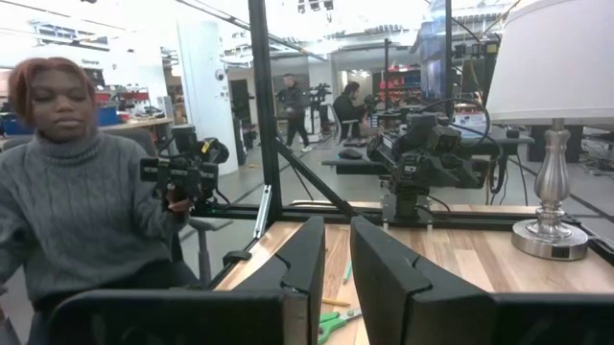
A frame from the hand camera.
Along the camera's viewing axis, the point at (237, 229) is 88 centimeters out.
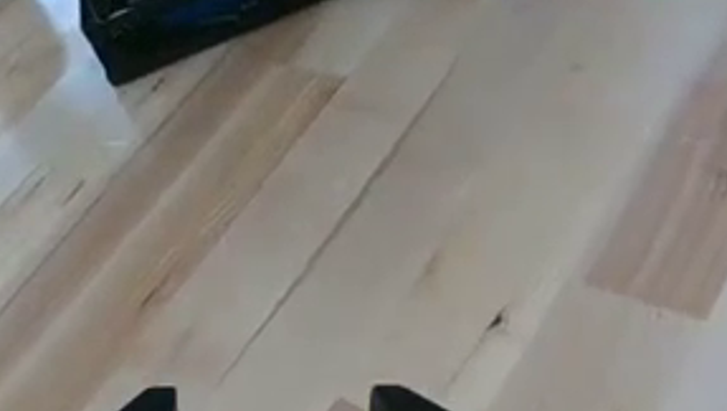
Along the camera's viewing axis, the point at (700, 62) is 35 centimeters out.
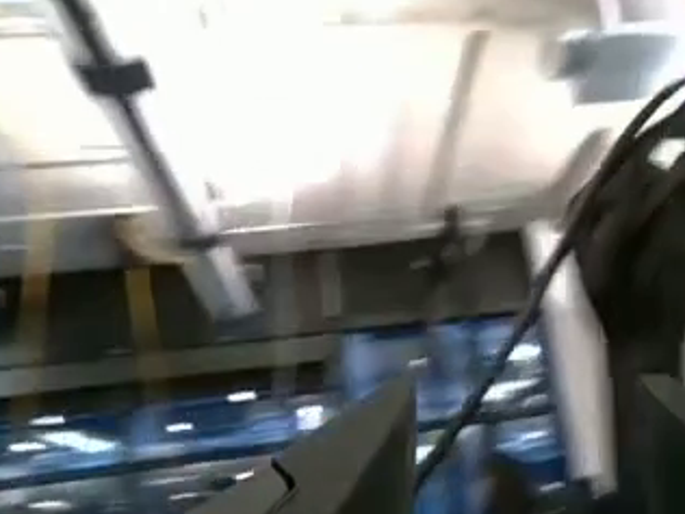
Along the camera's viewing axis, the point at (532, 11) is 303 centimeters out.
